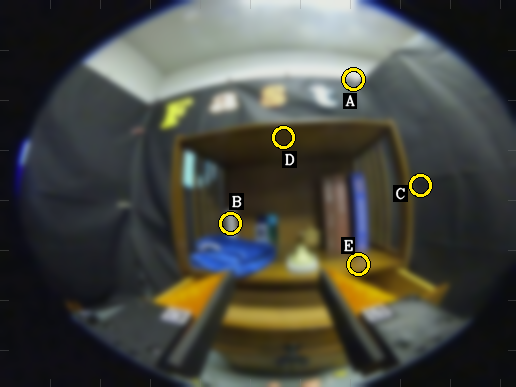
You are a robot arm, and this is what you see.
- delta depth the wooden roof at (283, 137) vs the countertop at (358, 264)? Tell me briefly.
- Roughly 94 millimeters farther from the camera.
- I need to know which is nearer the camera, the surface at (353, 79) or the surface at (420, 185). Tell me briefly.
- The surface at (420, 185) sits closer.
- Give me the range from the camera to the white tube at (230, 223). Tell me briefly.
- Depth: 639 millimeters.
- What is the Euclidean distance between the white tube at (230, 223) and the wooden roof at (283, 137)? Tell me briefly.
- Roughly 394 millimeters in a straight line.
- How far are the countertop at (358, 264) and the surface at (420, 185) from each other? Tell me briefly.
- approx 704 millimeters
